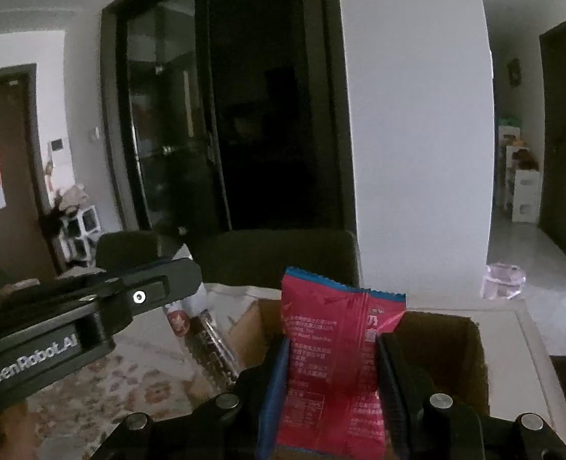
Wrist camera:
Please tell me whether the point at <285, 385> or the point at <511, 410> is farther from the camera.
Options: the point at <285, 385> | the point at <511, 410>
the point at <511, 410>
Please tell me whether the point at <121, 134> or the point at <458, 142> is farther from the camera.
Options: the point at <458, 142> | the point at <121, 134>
the point at <121, 134>
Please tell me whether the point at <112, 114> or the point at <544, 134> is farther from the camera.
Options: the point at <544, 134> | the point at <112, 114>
the point at <544, 134>
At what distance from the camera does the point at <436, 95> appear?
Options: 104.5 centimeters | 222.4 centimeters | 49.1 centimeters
104.5 centimeters
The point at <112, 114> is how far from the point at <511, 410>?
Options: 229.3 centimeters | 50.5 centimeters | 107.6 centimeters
229.3 centimeters
